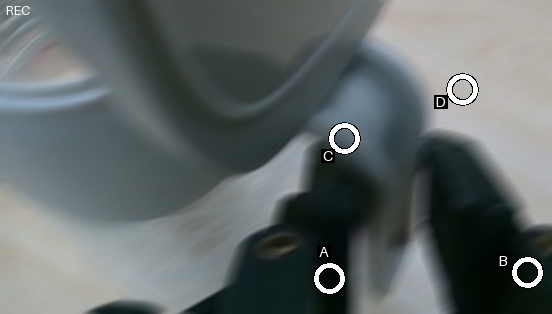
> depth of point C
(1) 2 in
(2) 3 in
2
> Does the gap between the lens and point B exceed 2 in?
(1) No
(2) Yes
2
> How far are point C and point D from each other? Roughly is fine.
5 in
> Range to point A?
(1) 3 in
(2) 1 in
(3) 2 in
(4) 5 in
1
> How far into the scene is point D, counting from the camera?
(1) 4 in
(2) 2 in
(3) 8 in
3
